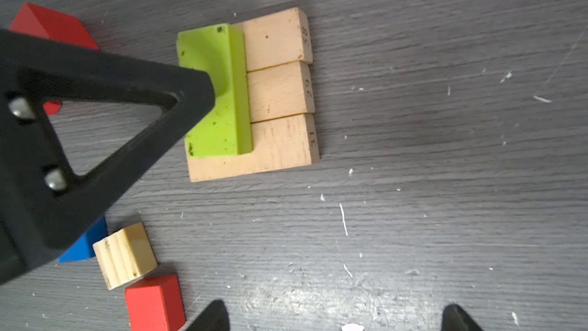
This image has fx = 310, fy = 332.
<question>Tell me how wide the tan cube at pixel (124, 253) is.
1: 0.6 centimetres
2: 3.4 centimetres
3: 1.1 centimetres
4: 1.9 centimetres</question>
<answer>2</answer>
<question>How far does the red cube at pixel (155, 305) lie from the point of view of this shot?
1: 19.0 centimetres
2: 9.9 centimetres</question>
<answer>1</answer>
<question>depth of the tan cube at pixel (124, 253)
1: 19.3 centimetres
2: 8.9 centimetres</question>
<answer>1</answer>
